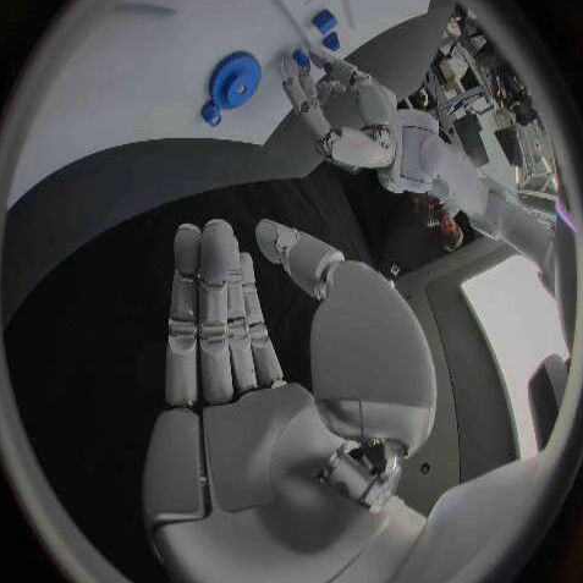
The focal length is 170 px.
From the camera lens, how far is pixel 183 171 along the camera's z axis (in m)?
0.207

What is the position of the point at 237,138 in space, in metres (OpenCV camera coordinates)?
(-0.091, -0.211, 0.226)

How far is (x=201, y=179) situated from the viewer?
0.261m

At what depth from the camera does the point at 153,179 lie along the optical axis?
0.164 m

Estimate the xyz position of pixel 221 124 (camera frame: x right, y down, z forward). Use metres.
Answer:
(-0.098, -0.191, 0.173)

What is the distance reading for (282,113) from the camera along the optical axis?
234 mm

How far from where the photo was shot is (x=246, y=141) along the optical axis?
24.8 cm

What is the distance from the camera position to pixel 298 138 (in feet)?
1.201

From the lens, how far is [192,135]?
0.154 metres

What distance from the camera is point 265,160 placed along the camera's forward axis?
1.243 ft

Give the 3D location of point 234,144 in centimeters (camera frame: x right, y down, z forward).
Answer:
(-10.3, -21.4, 24.1)

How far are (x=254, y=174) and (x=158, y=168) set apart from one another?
29.2 cm

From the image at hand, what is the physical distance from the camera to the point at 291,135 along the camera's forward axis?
0.330m

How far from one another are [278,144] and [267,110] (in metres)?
0.141

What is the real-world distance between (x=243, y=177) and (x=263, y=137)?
13.0cm
